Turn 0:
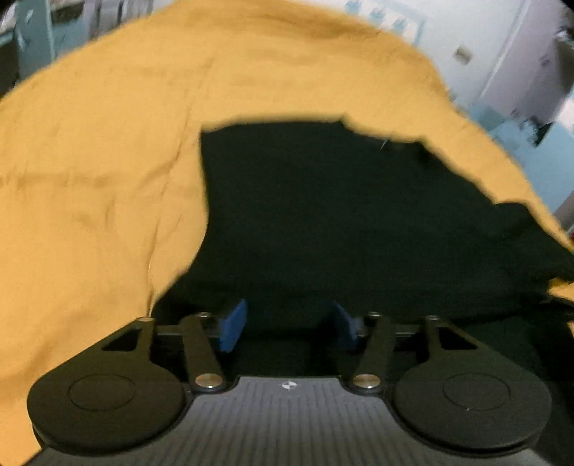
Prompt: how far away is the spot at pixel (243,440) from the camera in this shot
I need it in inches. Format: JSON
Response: {"answer_in": 1.7}

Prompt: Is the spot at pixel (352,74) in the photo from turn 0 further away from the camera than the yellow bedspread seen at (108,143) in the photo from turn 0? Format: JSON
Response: {"answer": true}

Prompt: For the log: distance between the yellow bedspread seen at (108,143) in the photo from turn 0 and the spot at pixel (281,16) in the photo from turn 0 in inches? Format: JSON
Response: {"answer_in": 48.1}

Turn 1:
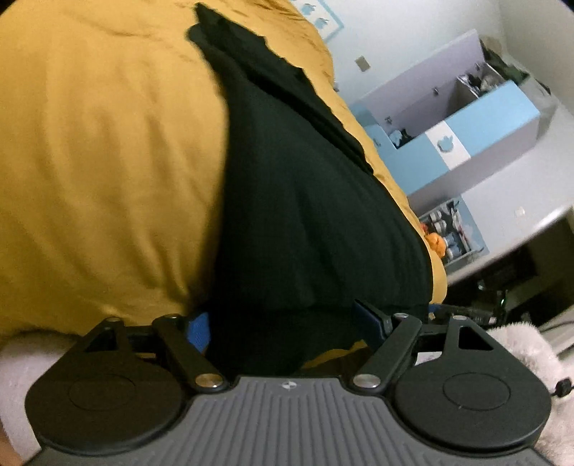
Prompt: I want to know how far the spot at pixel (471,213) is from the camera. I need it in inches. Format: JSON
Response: {"answer_in": 75.5}

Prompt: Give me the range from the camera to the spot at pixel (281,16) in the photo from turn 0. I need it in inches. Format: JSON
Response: {"answer_in": 37.8}

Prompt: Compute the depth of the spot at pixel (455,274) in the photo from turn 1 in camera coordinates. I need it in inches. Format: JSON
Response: {"answer_in": 75.8}

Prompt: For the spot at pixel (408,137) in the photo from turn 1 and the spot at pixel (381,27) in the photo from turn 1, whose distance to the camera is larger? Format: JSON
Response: {"answer": "spot at pixel (408,137) in the photo from turn 1"}

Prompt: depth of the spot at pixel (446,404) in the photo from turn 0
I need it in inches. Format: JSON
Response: {"answer_in": 1.8}

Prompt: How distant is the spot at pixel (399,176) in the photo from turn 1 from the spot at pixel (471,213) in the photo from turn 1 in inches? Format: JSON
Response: {"answer_in": 31.3}

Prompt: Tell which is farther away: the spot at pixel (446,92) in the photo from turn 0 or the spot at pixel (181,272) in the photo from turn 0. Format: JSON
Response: {"answer": "spot at pixel (446,92) in the photo from turn 0"}

